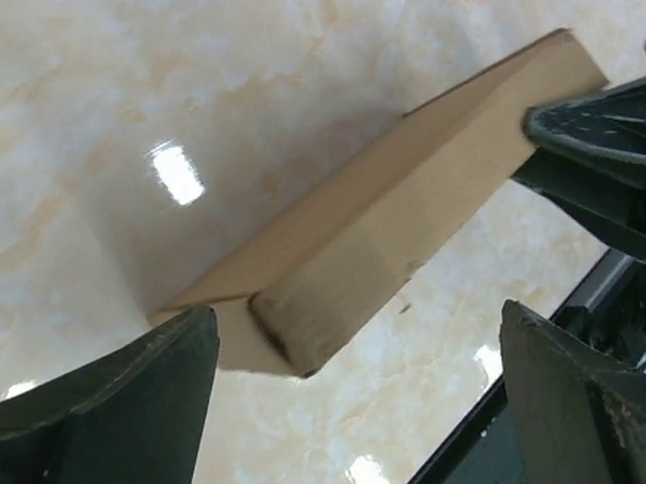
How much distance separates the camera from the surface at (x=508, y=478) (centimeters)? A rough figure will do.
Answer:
41 cm
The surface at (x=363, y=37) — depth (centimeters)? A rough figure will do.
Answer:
36 cm
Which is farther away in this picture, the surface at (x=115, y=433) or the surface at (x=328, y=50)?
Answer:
the surface at (x=328, y=50)
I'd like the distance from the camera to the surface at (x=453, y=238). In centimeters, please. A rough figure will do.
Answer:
39 cm
